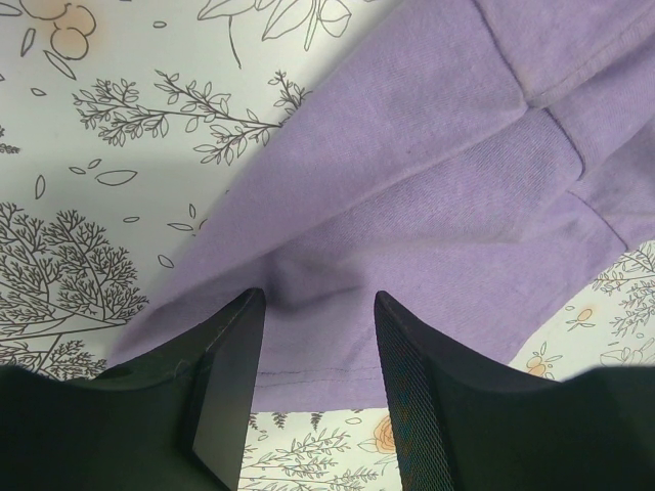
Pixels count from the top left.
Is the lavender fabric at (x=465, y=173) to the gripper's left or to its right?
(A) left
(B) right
(B)
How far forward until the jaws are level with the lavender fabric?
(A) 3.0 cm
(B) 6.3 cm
(A)
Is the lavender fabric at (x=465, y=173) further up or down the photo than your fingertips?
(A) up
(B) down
(A)
